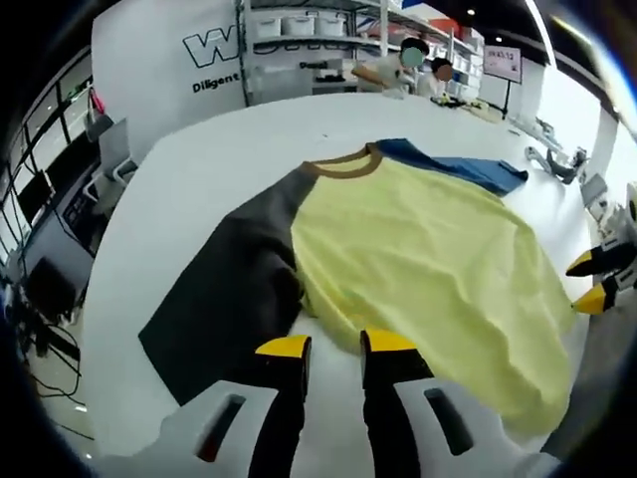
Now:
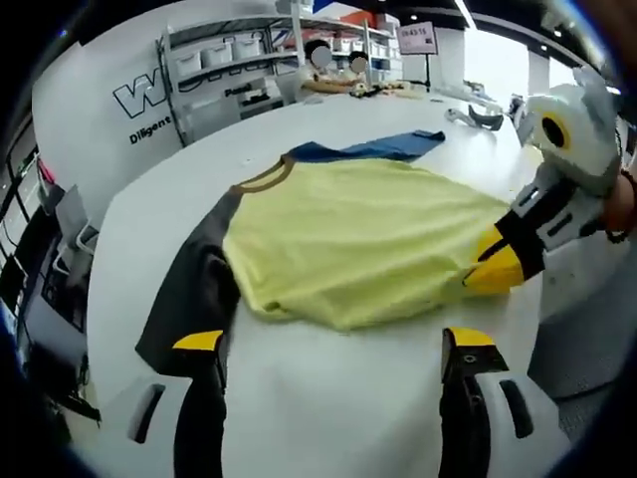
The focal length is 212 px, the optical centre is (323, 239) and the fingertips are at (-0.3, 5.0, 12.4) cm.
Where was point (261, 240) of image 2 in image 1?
[337, 239]
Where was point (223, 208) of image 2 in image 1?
[291, 186]
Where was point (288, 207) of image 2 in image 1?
[372, 208]
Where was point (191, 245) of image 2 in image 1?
[241, 221]
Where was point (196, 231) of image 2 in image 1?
[250, 205]
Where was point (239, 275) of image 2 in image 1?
[306, 274]
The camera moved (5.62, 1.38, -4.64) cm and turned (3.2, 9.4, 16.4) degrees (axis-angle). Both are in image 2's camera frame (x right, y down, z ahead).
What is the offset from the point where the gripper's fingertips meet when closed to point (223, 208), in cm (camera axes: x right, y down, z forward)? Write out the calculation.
Same point in image 1: (291, 186)
Lens distortion: too large to triangulate
Depth by eye ≈ 29.7 cm
Right of the camera ≈ -15.4 cm
Down from the camera ≈ -4.7 cm
From the fingertips = (right, down, depth) - fingertips = (-15.4, -4.7, 29.7) - (-0.3, 5.0, 12.4) = (-15.1, -9.7, 17.3) cm
Between the fingers? no
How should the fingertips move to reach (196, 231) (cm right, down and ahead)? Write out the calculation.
Same point in image 1: (250, 205)
Lens distortion: significant, but it mostly cancels in the depth
Corrected for the turn = (250, 205) rotated by (-3.2, -9.4, -16.4) degrees = (204, 243)
Shift in y = 243 - 231 = 12 px
Pixels from centre = 243 - 239 = 4 px
Depth = (focal length × move down - pixels from centre × move ahead) / shift = (212 × 1.38 - 4 × (-4.64)) / 12 = (292.56 - (-18.56)) / 12 = 311.12 / 12 = 25.9 cm
Right of the camera ≈ -17.8 cm
Down from the camera ≈ -1.1 cm
From the fingertips = (right, down, depth) - fingertips = (-17.8, -1.1, 25.9) - (-0.3, 5.0, 12.4) = (-17.5, -6.1, 13.5) cm
Between the fingers? no
